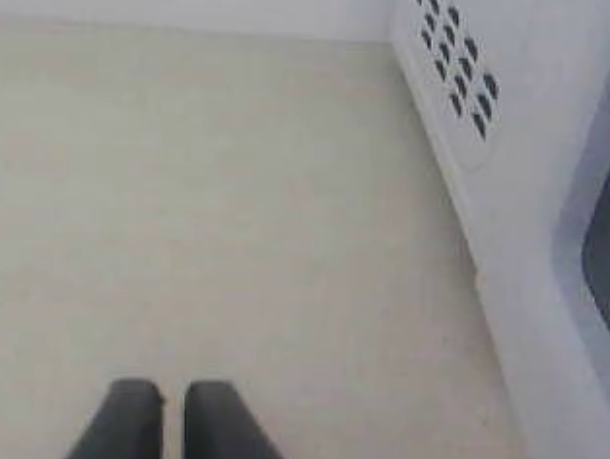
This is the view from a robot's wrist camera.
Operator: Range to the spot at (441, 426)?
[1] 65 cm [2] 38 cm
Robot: [2]
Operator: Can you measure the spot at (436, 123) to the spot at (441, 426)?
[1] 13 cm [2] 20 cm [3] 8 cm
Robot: [2]
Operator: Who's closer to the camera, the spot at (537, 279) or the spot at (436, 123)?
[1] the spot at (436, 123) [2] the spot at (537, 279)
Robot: [2]
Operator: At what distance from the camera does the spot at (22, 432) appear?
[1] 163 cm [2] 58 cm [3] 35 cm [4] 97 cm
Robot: [3]
